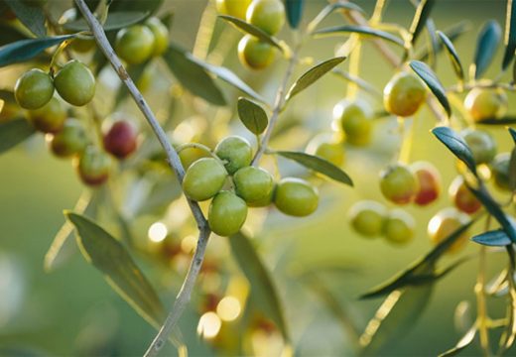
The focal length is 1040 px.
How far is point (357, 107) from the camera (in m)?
0.607
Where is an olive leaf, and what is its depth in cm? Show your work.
Position in the image: (318, 166)
Endpoints: (274, 152), (352, 181)
Apparent size = √((352 - 274)² + (181 - 152)²) = 83 px
Real size ≈ 4.0 cm
Depth = focal length × real size / apparent size = 1040 × 4.0 / 83 = 50.1 cm
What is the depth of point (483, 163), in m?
0.536
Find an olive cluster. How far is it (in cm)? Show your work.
Position in the image: (242, 186)
Endpoints: (185, 175), (318, 202)
Apparent size = √((318 - 185)² + (202 - 175)²) = 136 px
Real size ≈ 6.0 cm
Depth = focal length × real size / apparent size = 1040 × 6.0 / 136 = 45.9 cm
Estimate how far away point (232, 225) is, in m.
0.443
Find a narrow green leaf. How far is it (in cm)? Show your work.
Position in the image: (117, 268)
Endpoints: (68, 211), (161, 319)
Apparent size = √((161 - 68)² + (319 - 211)²) = 143 px
Real size ≈ 6.8 cm
Depth = focal length × real size / apparent size = 1040 × 6.8 / 143 = 49.5 cm
